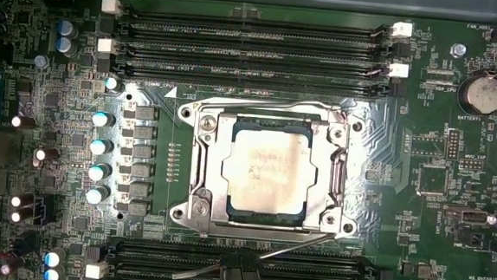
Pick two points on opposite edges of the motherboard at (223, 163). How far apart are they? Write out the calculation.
Actual size: about 26.9 cm
Edges: (13, 163), (491, 163)
Apparent size = 491 - 13 = 478 px
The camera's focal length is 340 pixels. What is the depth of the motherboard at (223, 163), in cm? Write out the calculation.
Depth = focal length * actual size / apparent size = 340 * 26.9 / 478 = 19.1 cm
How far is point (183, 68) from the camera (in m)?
0.190
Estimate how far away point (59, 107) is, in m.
0.191
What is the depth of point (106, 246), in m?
0.179
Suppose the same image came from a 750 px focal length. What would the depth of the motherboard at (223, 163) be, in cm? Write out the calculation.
Depth = focal length * actual size / apparent size = 750 * 26.9 / 478 = 42.2 cm
